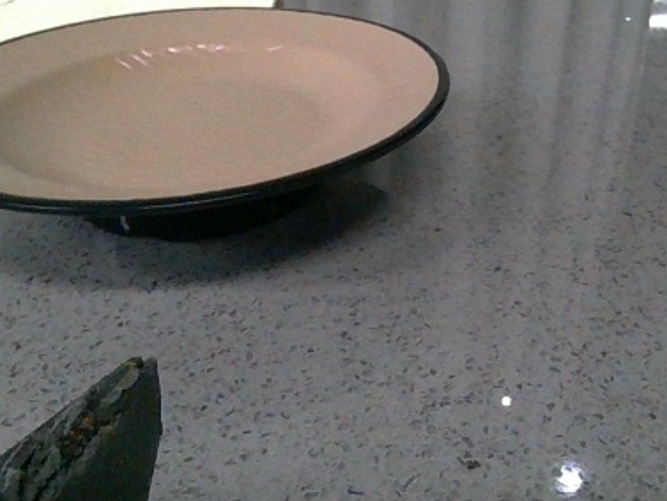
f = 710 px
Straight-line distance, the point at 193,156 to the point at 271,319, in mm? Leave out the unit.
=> 110
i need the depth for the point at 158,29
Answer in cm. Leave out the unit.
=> 38.2
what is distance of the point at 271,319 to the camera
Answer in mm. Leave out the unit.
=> 241
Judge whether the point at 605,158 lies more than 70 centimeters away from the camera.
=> Nope.
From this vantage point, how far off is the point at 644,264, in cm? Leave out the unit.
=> 26.3
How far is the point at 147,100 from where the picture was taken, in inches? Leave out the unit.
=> 14.1
